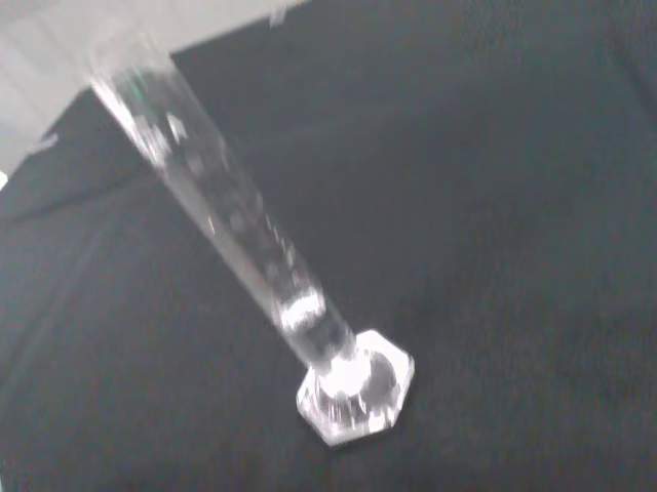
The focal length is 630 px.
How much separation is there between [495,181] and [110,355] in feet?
0.897

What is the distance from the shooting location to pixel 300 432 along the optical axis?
0.306 meters

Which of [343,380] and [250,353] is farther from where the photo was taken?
[250,353]

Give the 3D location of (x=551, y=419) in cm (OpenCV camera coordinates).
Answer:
(9.0, 7.1, 25.9)

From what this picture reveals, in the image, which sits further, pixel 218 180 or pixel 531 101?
pixel 531 101

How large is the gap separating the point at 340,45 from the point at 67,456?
1.523 ft

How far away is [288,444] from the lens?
0.304 metres

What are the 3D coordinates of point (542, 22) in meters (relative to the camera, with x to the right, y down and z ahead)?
(0.170, -0.181, 0.508)

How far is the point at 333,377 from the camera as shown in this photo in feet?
0.953

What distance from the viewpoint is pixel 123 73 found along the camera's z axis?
192 millimetres

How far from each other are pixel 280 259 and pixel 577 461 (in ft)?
0.451

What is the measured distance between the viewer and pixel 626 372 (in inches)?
10.24

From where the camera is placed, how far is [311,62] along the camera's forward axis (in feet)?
2.125

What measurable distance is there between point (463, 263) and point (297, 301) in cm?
12.2

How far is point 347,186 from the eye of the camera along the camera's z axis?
45.0 centimetres

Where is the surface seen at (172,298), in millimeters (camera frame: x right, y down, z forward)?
(-110, 36, 437)

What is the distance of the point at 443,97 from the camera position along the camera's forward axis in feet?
1.588

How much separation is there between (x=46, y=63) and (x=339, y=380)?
5.335 ft

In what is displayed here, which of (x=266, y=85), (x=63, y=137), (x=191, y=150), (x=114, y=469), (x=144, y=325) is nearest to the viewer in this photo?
(x=191, y=150)

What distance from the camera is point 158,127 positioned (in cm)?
20.2

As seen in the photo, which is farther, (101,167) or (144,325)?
(101,167)

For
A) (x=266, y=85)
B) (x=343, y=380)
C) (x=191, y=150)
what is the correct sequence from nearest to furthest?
(x=191, y=150), (x=343, y=380), (x=266, y=85)

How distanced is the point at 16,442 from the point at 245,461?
178mm
